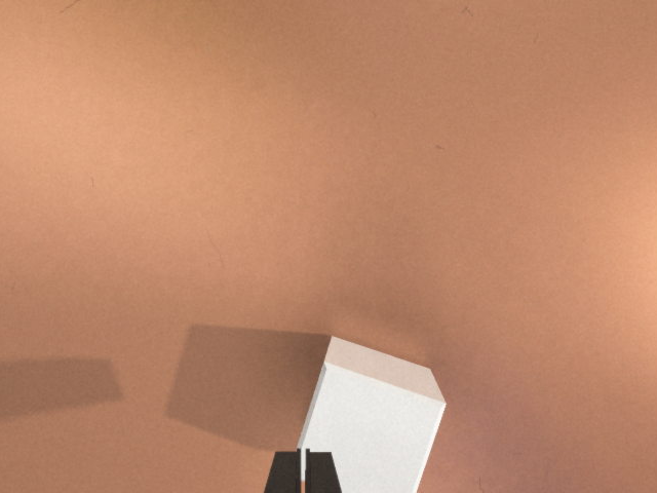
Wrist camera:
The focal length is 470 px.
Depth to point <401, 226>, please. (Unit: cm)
I'd estimate 15.4 centimetres.
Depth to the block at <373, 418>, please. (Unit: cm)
I'd estimate 12.4 centimetres.
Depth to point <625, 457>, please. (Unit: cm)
I'd estimate 15.2 centimetres.
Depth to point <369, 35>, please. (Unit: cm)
I'd estimate 15.3 centimetres.
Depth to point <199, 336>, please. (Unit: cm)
I'd estimate 16.1 centimetres.
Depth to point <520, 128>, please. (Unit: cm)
I'd estimate 15.1 centimetres.
